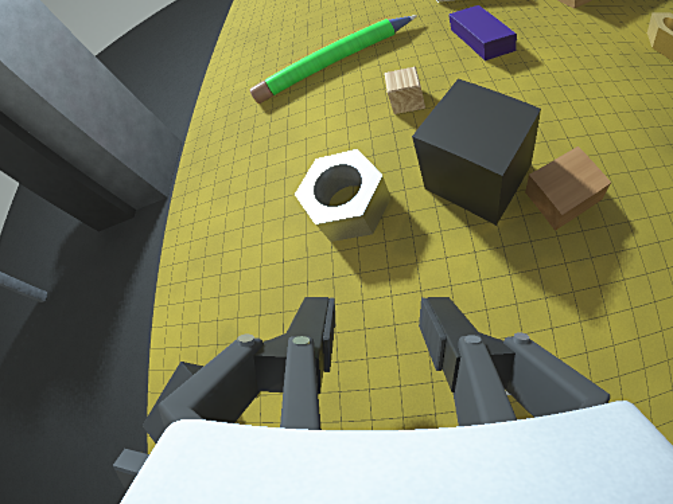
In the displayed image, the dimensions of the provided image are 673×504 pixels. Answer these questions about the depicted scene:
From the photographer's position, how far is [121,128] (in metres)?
1.434

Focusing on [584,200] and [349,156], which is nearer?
[584,200]

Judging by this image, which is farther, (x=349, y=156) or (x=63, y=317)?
(x=63, y=317)

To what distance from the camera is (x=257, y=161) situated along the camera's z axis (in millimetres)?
224

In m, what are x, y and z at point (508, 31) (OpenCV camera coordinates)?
(0.110, -0.143, 0.182)

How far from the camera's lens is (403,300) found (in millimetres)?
157

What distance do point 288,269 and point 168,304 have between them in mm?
85

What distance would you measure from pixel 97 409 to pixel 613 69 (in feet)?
6.628

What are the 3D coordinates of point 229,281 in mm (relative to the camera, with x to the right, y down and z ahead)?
(-60, 16, 194)

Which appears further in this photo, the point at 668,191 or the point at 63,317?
the point at 63,317

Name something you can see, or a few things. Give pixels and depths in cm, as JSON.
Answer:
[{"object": "nut", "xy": [333, 182], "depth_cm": 18.5}, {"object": "cube", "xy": [477, 148], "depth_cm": 12.8}, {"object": "block", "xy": [567, 187], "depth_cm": 13.4}, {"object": "marker", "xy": [327, 57], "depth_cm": 23.2}]

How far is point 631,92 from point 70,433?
2293 mm

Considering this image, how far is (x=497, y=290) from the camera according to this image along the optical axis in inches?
5.67

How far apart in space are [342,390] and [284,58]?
0.257m

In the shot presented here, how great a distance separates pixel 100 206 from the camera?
5.368 feet

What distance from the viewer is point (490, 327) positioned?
0.139 meters

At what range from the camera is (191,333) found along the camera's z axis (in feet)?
0.621

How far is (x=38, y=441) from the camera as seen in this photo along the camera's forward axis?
4.758 ft
